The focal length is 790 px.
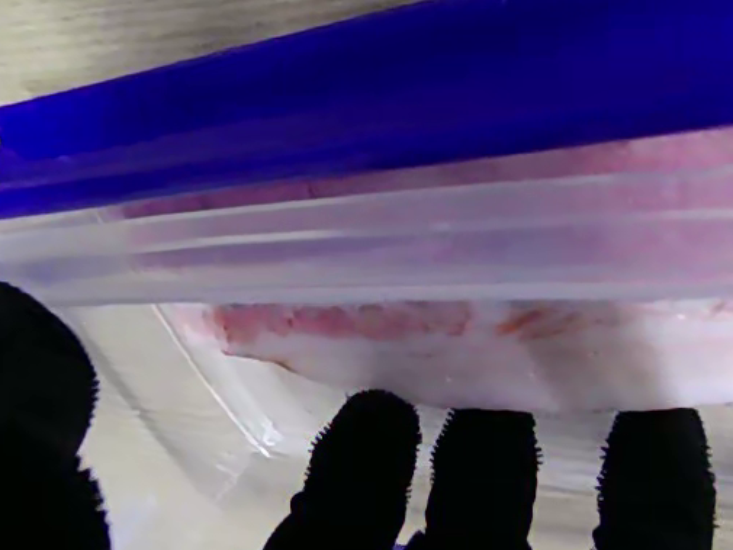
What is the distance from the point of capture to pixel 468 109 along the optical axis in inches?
4.11

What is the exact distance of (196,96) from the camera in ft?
0.45

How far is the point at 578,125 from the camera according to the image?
0.316 ft

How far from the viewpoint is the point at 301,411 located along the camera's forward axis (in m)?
0.21

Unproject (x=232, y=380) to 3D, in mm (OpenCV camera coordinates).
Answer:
(-37, 29, 218)

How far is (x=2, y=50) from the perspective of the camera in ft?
0.57

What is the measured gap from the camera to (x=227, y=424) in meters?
0.23

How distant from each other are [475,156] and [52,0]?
0.11 m

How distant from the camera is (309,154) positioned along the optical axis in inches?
4.35

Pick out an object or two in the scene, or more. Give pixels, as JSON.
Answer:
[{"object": "bacon slices", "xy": [563, 343]}]

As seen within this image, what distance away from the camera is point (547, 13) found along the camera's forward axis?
113 millimetres

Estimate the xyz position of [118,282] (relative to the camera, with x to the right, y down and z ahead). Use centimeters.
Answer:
(-3.5, 0.1, 11.0)
